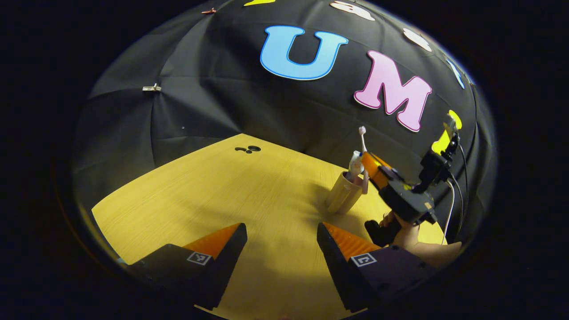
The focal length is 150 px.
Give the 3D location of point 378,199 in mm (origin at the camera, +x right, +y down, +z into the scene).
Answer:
(344, 150, 415)

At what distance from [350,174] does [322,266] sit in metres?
0.249

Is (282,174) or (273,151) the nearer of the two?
(282,174)

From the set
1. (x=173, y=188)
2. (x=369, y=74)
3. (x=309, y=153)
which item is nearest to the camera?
(x=173, y=188)

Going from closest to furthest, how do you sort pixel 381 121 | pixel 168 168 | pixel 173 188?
pixel 173 188 → pixel 168 168 → pixel 381 121

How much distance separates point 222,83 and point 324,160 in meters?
0.606

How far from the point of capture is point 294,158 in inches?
21.88

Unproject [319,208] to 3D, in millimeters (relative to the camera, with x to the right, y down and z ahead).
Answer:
(88, 125, 324)

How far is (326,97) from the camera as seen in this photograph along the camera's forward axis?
46.2 centimetres

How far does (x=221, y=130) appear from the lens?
61.1cm

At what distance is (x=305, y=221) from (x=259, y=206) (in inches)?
4.04

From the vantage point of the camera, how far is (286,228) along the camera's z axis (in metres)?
0.247

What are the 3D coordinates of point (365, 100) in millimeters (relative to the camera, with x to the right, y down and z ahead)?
(307, -267, 423)

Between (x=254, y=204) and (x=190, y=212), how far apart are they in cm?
13.5

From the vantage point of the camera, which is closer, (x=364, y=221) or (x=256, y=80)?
(x=364, y=221)

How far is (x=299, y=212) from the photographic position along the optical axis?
0.297m

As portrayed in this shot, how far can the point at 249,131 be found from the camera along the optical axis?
628 millimetres

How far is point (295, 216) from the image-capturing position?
281 millimetres

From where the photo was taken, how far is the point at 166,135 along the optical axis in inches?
18.14

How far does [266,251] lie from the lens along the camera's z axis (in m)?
0.190

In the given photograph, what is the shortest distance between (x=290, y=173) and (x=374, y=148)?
387 millimetres

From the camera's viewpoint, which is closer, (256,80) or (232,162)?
(232,162)

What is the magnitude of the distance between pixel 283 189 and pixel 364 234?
0.249 m
